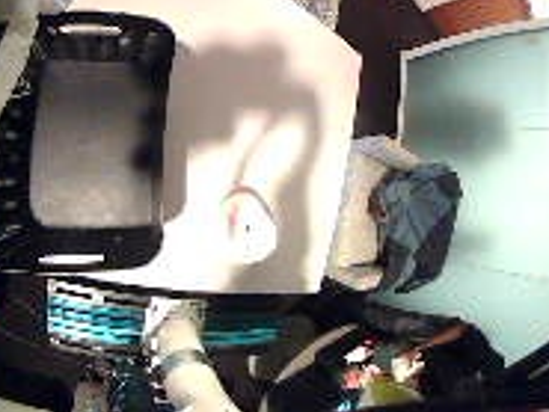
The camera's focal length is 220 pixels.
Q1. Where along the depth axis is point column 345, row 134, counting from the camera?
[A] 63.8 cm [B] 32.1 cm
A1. [A]

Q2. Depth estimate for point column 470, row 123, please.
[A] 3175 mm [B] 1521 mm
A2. [B]

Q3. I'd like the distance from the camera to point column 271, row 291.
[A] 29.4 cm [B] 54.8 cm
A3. [B]

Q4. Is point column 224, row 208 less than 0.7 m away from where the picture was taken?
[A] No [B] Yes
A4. [B]

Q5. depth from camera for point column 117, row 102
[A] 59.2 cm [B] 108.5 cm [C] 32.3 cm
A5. [C]

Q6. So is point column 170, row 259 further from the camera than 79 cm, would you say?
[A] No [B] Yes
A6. [A]

